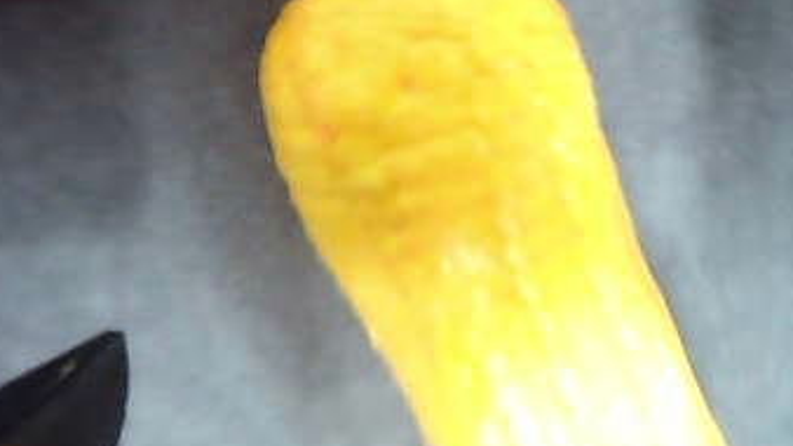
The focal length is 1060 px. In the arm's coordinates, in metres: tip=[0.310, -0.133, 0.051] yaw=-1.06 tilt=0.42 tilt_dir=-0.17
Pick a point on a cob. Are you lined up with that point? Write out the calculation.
Cob: pixel (496, 311)
Where the gripper would land: (475, 349)
Offset right in the image ≈ 0.002 m
Offset up in the image ≈ 0.004 m
Image right, in the arm's axes = (cos(yaw), sin(yaw)) = (cos(-1.06), sin(-1.06)) = (0.489, -0.872)
Image up, in the arm's axes = (-sin(yaw), cos(yaw)) = (0.872, 0.489)
Move = offset right · image right + offset up · image up = 0.002 · (0.489, -0.872) + 0.004 · (0.872, 0.489) = (0.004, 0.000) m
New position = tip + move = (0.310, -0.133) + (0.004, 0.000) = (0.314, -0.133) m
Distance to move = √(0.004² + 0.000²) = 0.004 m
Lined up (within 0.02 m)? 0.004 < 0.02, so yes
